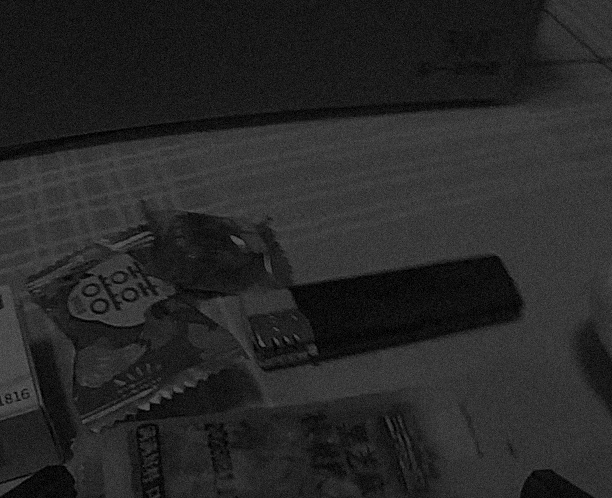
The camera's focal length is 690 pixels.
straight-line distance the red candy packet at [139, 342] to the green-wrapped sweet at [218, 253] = 3.9 cm
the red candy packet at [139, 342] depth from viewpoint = 16.3 cm
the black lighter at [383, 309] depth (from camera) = 19.2 cm
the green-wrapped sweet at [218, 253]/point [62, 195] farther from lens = point [62, 195]
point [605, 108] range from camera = 30.1 cm
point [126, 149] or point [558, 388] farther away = point [126, 149]
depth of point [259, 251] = 19.8 cm
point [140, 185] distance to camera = 23.0 cm
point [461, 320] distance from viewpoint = 19.6 cm
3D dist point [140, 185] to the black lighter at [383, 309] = 9.5 cm
